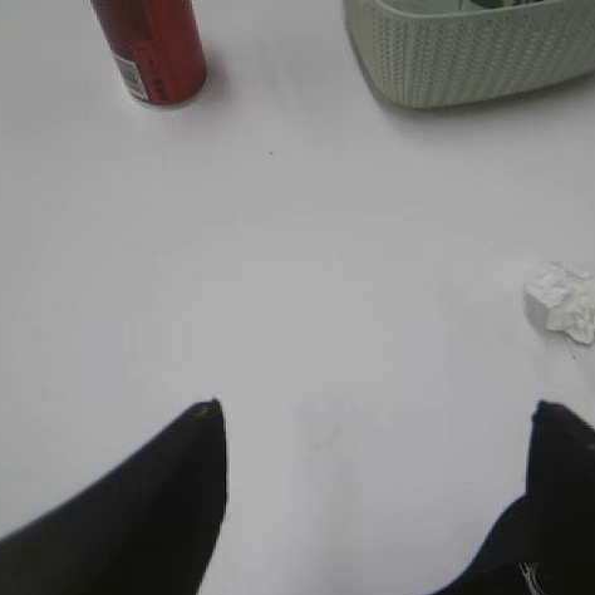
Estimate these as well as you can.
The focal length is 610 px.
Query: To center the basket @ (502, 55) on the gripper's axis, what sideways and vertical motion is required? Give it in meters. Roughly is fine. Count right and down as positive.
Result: 0.08, -0.07
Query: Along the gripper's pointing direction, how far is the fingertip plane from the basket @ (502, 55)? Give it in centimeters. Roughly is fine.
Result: 30
